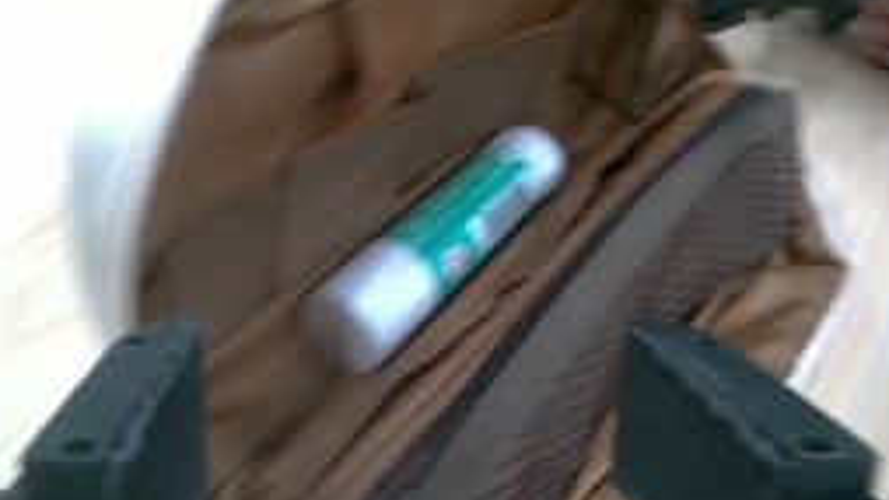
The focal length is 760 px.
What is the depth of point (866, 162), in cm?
30.5
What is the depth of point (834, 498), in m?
0.067
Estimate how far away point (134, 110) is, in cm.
10.8
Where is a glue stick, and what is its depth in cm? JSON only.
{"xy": [404, 274], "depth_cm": 19.7}
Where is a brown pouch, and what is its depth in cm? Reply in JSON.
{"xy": [428, 22], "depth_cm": 16.3}
